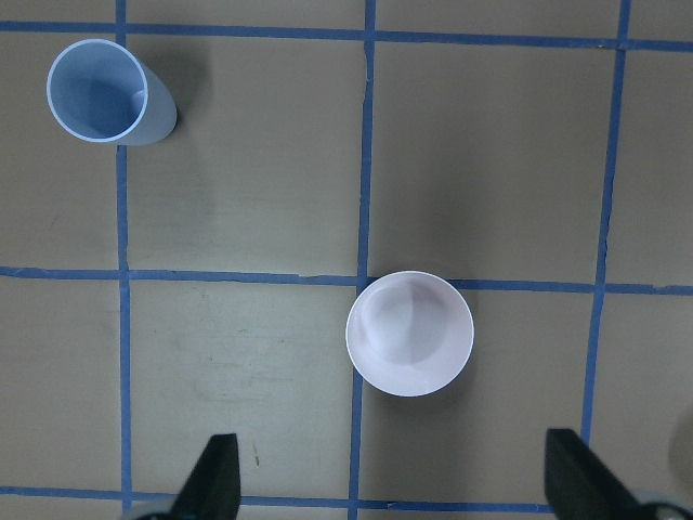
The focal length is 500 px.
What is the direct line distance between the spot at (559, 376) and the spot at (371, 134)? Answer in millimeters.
312 millimeters.
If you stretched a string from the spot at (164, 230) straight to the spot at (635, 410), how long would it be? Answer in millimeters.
519 millimeters.
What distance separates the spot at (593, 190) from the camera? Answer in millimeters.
499 millimeters.
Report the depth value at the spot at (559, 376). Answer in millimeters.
518 millimeters.
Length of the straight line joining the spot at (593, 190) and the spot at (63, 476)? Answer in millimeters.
624 millimeters.
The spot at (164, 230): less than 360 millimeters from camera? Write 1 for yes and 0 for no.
0
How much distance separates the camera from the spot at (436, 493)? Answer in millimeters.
532 millimeters.
